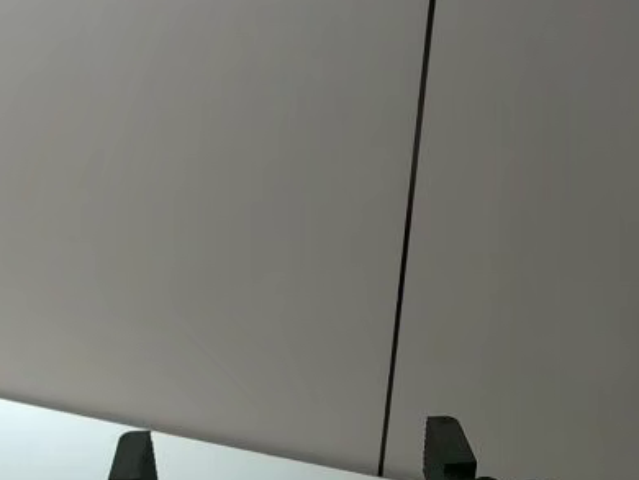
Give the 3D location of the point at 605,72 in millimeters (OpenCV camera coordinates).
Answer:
(185, -108, 441)

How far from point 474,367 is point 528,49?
244 mm

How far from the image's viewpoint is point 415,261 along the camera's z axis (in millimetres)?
511

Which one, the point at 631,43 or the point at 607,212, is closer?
the point at 631,43

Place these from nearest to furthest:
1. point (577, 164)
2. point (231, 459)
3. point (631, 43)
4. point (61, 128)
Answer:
point (631, 43)
point (577, 164)
point (61, 128)
point (231, 459)

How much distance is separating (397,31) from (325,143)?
0.306ft

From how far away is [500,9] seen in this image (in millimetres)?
443

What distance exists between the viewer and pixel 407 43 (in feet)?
1.516

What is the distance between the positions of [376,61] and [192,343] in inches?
11.45

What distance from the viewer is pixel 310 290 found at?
53.8 cm

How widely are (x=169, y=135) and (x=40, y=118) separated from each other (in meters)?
0.119

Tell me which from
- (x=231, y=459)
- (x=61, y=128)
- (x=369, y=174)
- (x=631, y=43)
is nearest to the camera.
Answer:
(x=631, y=43)

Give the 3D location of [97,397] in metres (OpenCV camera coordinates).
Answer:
(-0.222, 0.158, 0.623)

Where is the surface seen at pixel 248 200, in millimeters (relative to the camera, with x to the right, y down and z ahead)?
(-58, -31, 524)

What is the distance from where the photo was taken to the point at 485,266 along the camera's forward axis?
500 millimetres

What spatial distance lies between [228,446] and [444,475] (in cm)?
47.5

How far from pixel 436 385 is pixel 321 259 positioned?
0.144m

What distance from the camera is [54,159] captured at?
1.798 ft

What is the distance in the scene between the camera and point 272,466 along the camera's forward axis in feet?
1.889

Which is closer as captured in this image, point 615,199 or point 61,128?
point 615,199

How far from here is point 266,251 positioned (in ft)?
1.754

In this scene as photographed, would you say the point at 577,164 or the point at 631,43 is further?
the point at 577,164

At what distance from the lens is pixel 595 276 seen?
48.4 cm
